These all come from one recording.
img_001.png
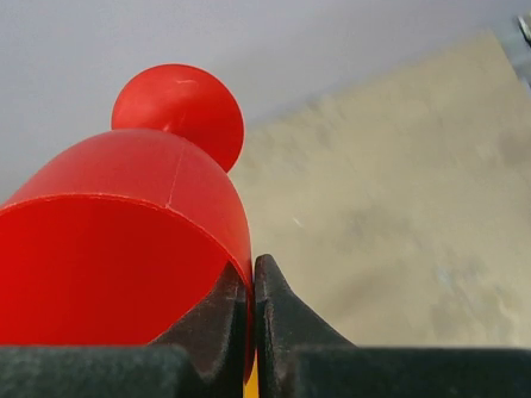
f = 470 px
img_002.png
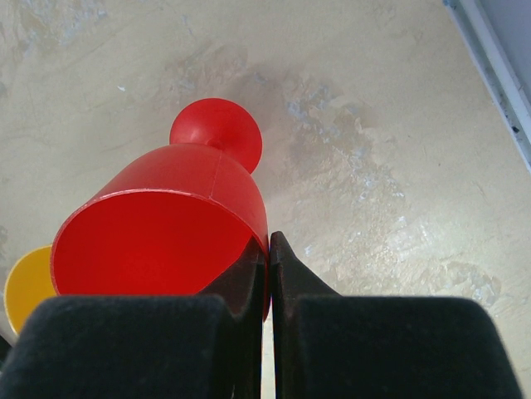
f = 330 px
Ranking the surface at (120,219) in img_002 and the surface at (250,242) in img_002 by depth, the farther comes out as the surface at (120,219) in img_002.
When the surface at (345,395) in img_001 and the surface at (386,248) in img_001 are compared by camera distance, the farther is the surface at (386,248) in img_001.
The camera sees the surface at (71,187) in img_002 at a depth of 35.0 centimeters.
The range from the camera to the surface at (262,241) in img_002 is 12.0 centimeters.
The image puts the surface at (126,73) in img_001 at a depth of 48.2 centimeters.
